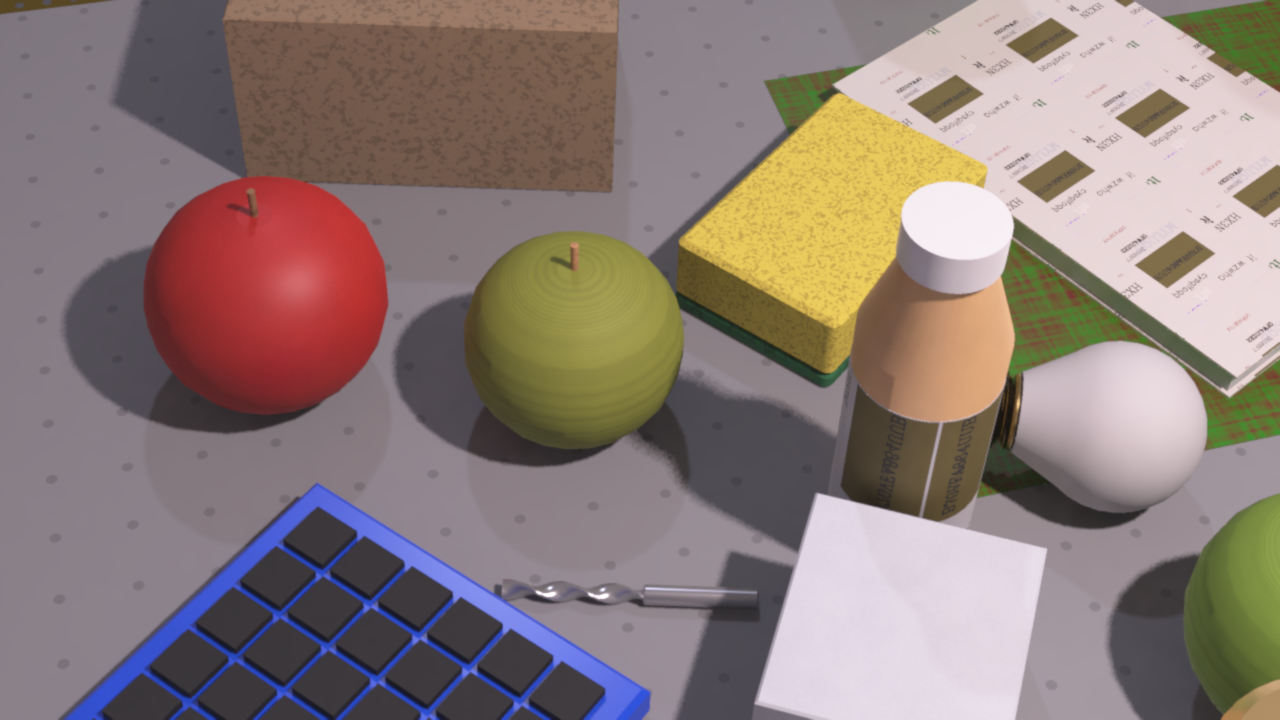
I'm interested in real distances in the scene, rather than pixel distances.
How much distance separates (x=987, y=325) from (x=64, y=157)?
0.375 meters

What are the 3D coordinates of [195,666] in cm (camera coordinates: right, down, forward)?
(-12.9, 8.9, 58.4)

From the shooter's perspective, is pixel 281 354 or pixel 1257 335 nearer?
pixel 281 354

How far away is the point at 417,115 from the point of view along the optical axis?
0.720 meters

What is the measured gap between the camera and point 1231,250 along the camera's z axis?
0.720 metres

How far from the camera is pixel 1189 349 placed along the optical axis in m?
0.693

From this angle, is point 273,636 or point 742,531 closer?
point 273,636

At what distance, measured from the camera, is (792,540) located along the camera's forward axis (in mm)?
642

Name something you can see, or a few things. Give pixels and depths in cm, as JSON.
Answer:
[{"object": "box", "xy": [427, 91], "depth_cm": 71.2}, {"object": "bulb", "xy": [1106, 425], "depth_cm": 61.6}]

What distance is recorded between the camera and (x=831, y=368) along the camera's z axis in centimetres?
67.8

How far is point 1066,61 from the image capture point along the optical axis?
788mm

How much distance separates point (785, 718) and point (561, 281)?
6.23 inches

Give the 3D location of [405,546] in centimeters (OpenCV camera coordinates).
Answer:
(-7.2, 5.7, 61.9)

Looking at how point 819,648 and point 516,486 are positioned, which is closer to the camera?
point 819,648

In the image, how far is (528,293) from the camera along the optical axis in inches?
24.58

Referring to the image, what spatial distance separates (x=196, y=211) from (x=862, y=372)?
0.220 meters

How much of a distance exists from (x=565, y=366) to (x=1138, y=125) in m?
0.273

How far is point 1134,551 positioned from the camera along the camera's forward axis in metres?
0.643
